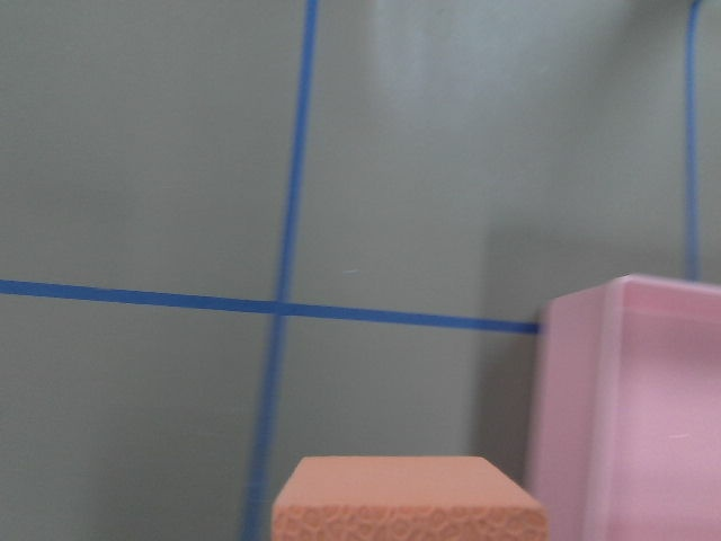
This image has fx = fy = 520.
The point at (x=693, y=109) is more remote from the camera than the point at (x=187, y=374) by 12.8 centimetres.
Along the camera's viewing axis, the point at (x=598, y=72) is 51.0 centimetres out.
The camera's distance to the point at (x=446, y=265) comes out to 45.6 centimetres.
